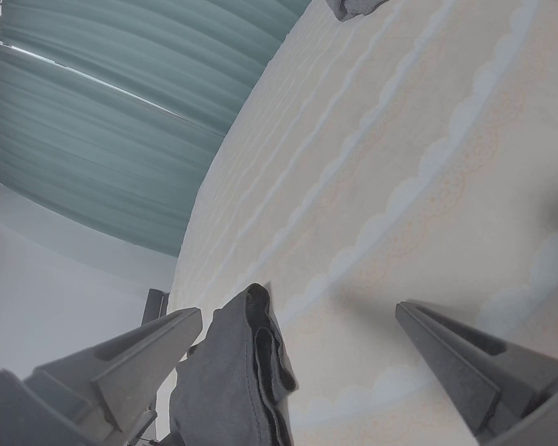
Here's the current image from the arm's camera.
larger camera distance the surface at (449, 221) or the surface at (112, 240) ... The surface at (112, 240)
the surface at (375, 252) vs the surface at (121, 283) farther ... The surface at (121, 283)
depth of the surface at (173, 221) ... 2.05m
the surface at (142, 144) range from camera ... 1.47m
